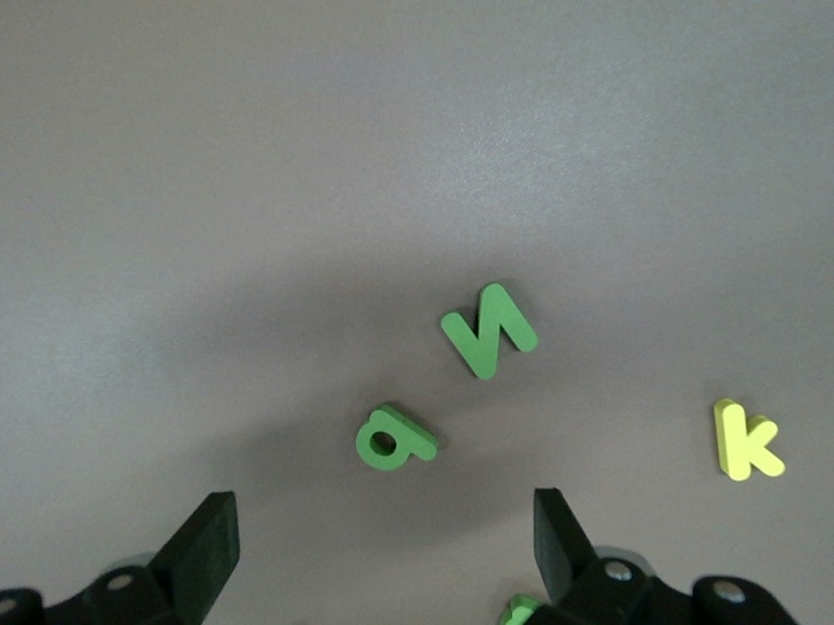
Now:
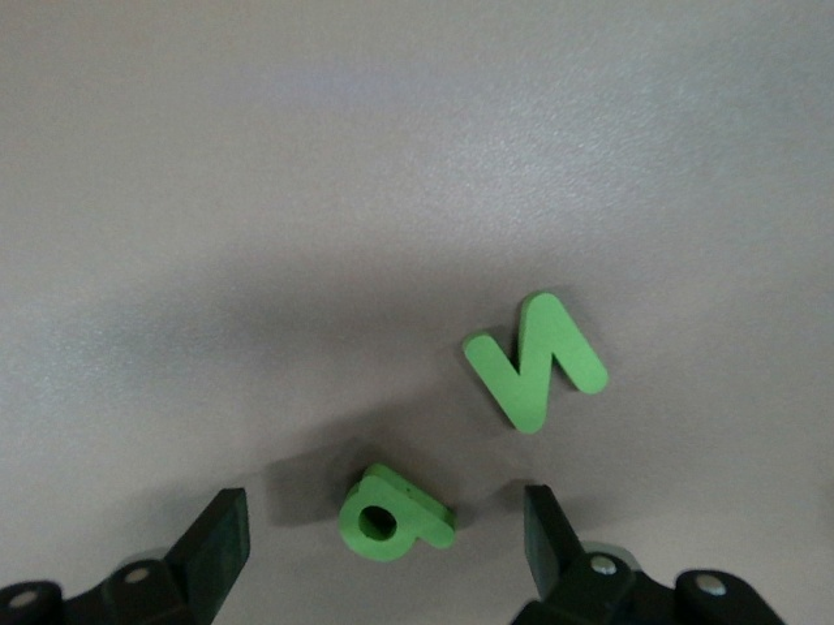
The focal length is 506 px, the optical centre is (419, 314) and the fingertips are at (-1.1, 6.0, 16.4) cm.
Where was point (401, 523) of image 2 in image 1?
[399, 443]
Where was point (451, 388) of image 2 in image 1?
[432, 350]
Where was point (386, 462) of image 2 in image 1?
[388, 401]
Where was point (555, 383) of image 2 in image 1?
[503, 345]
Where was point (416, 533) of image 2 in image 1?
[410, 450]
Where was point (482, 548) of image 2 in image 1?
[456, 461]
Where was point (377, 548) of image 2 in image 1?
[383, 461]
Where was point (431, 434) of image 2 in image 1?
[419, 382]
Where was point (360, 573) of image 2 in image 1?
[371, 481]
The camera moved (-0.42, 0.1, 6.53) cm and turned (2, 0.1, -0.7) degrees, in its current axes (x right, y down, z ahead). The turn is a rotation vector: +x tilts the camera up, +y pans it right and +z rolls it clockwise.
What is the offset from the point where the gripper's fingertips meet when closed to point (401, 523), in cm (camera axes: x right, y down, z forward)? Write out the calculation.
Match in image 1: (399, 443)
Lens distortion: small
Corrected for the turn = (399, 443) rotated by (-2, -0.1, 0.7) degrees = (396, 462)
Parallax in y = 462 - 523 = -61 px
Pixels from centre = 462 - 314 = 148 px
Depth = (focal length · move down - pixels from centre · move ahead) / parallax = (506 · 0.1 - 148 · 6.53) / (-61) = (50.6 - 966.44) / (-61) = -915.84 / (-61) = 15.0 cm
Right of the camera = (x - centre x) · depth / focal length = (401 - 419) · 15.0 / 506 = -0.5 cm
Down from the camera = (y - centre y) · depth / focal length = (523 - 314) · 15.0 / 506 = 6.2 cm
From the fingertips = (right, down, depth) - fingertips = (-0.5, 6.2, 15.0) - (-1.1, 6.0, 16.4) = (0.6, 0.2, -1.4) cm
Would the fingertips close on that exact spot? yes
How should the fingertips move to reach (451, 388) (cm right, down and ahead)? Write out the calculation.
Match in image 1: (432, 350)
Lens distortion: small
Corrected for the turn = (432, 350) rotated by (-2, -0.1, 0.7) degrees = (431, 368)
Parallax in x = 431 - 451 = -20 px
Pixels from centre = 431 - 419 = 12 px
Depth = (focal length · move right - pixels from centre · move ahead) / parallax = (506 · (-0.42) - 12 · 6.53) / (-20) = (-212.52 - 78.36) / (-20) = -290.88 / (-20) = 14.5 cm
Right of the camera = (x - centre x) · depth / focal length = (451 - 419) · 14.5 / 506 = 0.9 cm
Down from the camera = (y - centre y) · depth / focal length = (388 - 314) · 14.5 / 506 = 2.1 cm
From the fingertips = (right, down, depth) - fingertips = (0.9, 2.1, 14.5) - (-1.1, 6.0, 16.4) = (2.0, -3.9, -1.9) cm
Would the fingertips close on that exact spot? no
